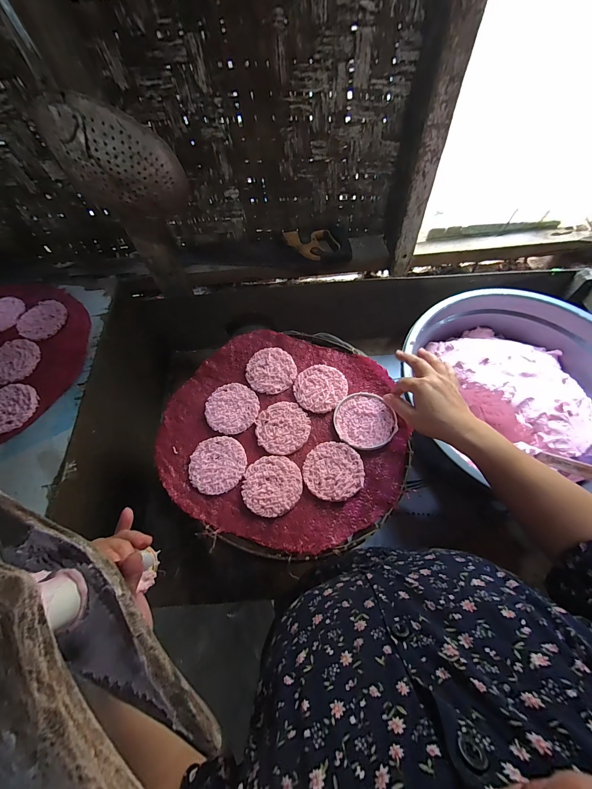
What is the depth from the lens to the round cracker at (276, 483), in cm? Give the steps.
Opposite edges: (272, 455), (272, 518)
Actual span across the view ≈ 8.6 cm
Span in the image = 518 − 455 = 63 px
Focal length ≈ 300 px
Distance = focal length × actual span / span in the image = 300 × 8.6 / 63 = 41.0 cm
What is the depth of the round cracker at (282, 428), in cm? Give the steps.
Opposite edges: (254, 429), (311, 429)
Actual span across the view ≈ 8.3 cm
Span in the image = 311 − 254 = 57 px
Distance = focal length × actual span / span in the image = 300 × 8.3 / 57 = 43.7 cm
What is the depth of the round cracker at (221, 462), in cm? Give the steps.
Opposite edges: (217, 436), (217, 495)
Actual span across the view ≈ 8.3 cm
Span in the image = 495 − 436 = 59 px
Distance = focal length × actual span / span in the image = 300 × 8.3 / 59 = 42.2 cm
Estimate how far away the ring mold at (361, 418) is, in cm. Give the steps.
Opposite edges: (332, 421), (397, 421)
Actual span across the view ≈ 9.4 cm
Span in the image = 397 − 332 = 65 px
Distance = focal length × actual span / span in the image = 300 × 9.4 / 65 = 43.4 cm
